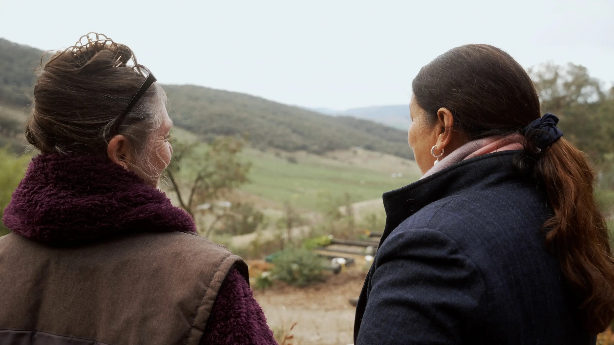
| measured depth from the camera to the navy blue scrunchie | 900 mm. |
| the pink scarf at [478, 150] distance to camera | 921 mm. |
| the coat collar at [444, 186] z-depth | 916 mm. |
